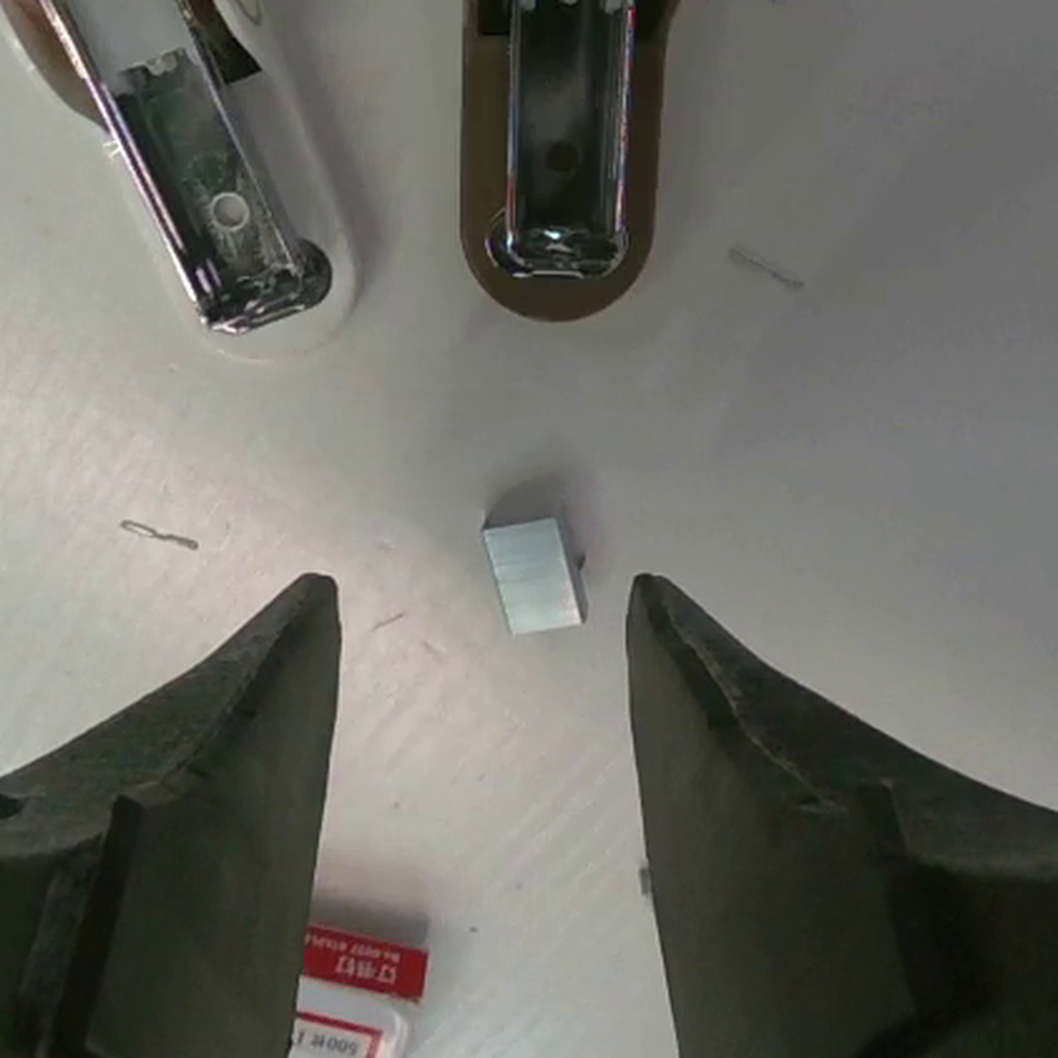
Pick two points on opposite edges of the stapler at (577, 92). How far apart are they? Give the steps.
Actual span ≈ 2.6 cm
Edges: (464, 90), (663, 95)
Apparent span = √((663 - 464)² + (95 - 90)²) = 199 px
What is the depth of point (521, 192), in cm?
14.3
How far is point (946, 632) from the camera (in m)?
0.180
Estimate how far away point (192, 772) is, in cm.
8.1
